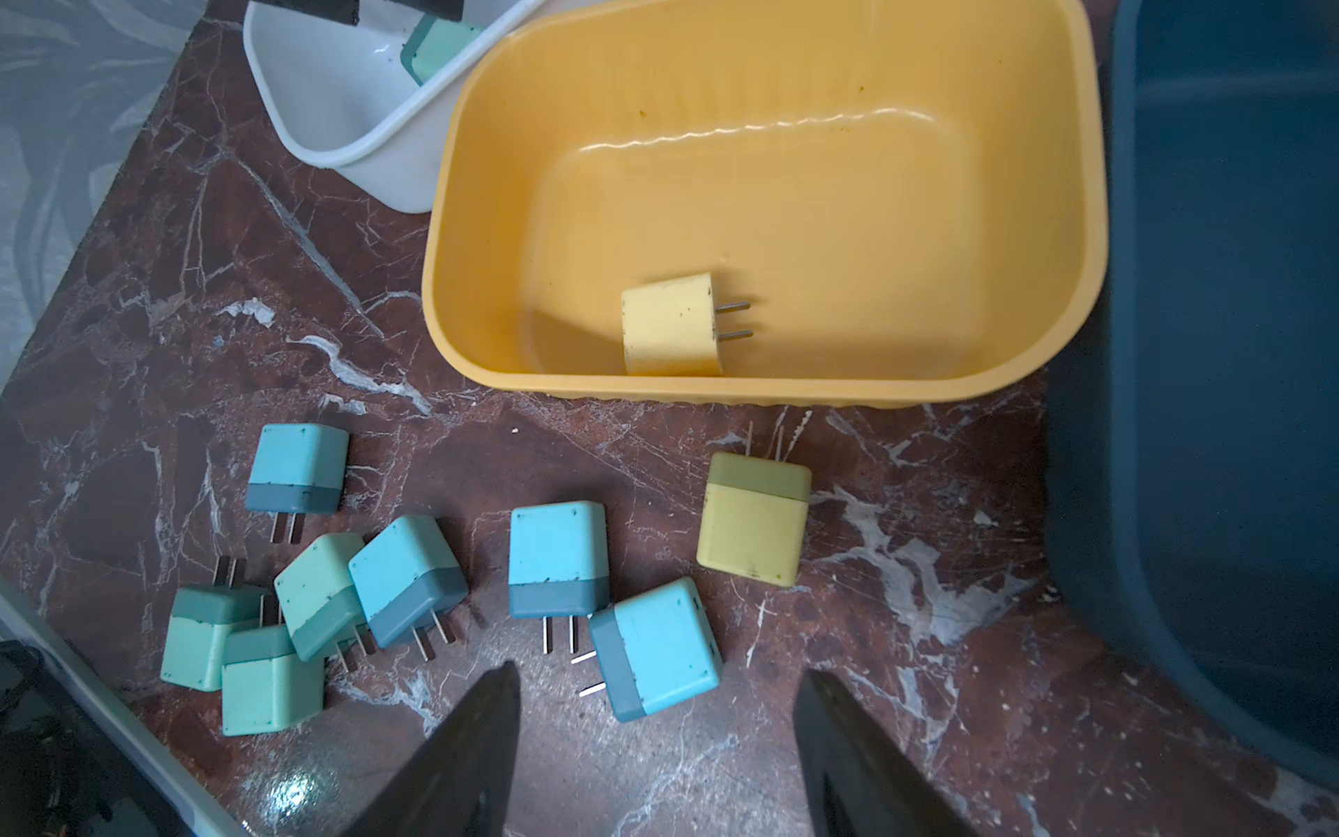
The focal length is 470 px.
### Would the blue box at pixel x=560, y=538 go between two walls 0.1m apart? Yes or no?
yes

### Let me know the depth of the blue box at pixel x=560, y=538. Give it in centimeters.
20.9cm

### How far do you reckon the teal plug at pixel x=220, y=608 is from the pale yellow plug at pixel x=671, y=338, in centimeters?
27.2cm

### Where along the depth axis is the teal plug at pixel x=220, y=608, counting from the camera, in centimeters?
24.9cm

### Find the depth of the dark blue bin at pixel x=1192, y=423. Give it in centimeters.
17.7cm

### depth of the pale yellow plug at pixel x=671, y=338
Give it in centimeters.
20.8cm

